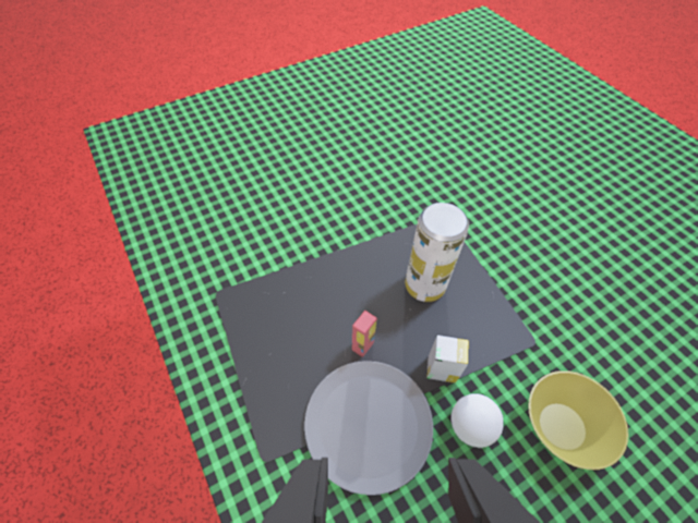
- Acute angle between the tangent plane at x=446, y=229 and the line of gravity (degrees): 90
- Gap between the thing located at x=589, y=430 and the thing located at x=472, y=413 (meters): 0.03
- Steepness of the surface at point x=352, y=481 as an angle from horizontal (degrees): 26
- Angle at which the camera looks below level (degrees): 55
